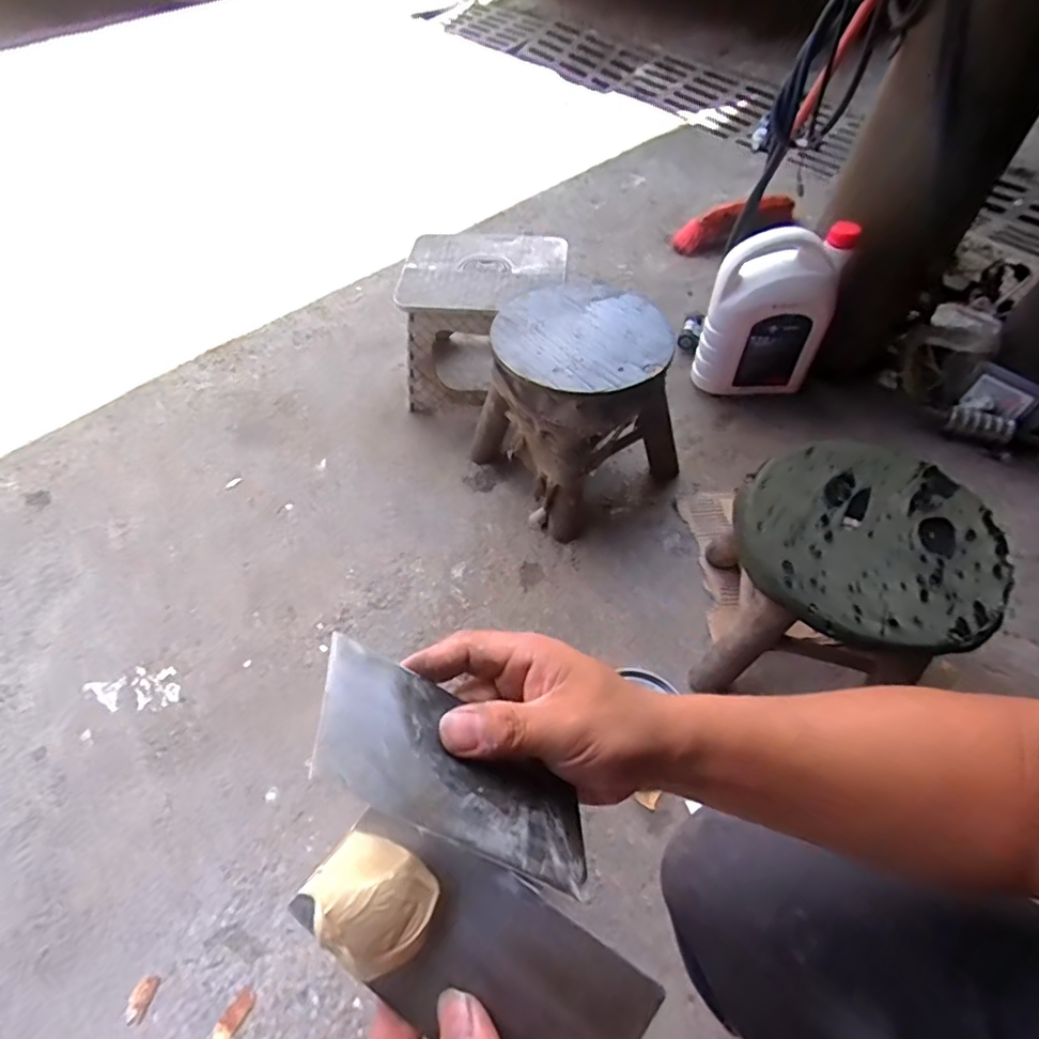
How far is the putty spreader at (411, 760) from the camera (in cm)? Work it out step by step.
Edges: (320, 708), (585, 850)
Physical span ≈ 12.7 cm
Apparent span = √((585 - 320)² + (850 - 708)²) = 301 px
Focal length ≈ 610 px
Depth = focal length × physical span / apparent span = 610 × 12.7 / 301 = 25.7 cm
